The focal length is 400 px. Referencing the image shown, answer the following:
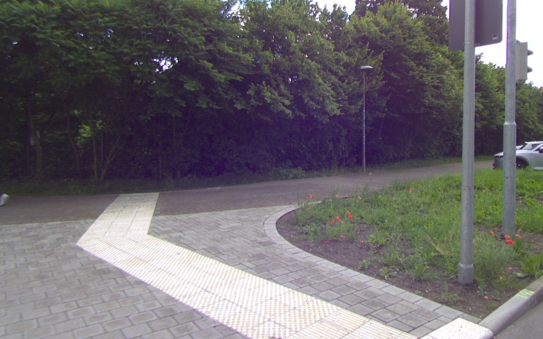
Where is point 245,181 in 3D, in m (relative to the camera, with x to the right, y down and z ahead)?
(-0.73, 0.32, 11.60)

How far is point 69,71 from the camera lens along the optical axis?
1115cm

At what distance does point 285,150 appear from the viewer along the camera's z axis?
14139 mm

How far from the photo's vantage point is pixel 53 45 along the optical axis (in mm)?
8895

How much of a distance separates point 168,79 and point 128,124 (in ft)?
7.18

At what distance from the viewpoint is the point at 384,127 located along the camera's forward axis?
2081cm

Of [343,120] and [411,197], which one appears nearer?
[411,197]

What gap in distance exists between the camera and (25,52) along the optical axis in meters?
10.4

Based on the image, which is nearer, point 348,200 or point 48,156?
point 348,200

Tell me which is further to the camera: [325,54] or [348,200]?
[325,54]

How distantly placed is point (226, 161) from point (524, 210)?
8537 mm

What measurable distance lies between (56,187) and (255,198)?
18.1 ft

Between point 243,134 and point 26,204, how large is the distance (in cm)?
632

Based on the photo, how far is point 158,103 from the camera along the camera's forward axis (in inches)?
417

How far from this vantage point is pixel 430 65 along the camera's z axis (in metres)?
17.7

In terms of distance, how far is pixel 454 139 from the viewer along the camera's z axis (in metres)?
24.7

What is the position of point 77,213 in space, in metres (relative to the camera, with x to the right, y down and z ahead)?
(-3.49, 0.75, 7.62)

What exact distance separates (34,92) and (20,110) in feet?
6.79

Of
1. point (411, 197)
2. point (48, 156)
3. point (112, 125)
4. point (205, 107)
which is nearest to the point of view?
point (411, 197)

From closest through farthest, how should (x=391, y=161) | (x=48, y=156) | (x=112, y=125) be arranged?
(x=112, y=125), (x=48, y=156), (x=391, y=161)

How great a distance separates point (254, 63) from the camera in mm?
12087

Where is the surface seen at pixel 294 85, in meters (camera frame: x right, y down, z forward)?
(0.78, -2.71, 13.12)

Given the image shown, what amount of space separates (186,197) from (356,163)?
12038 millimetres
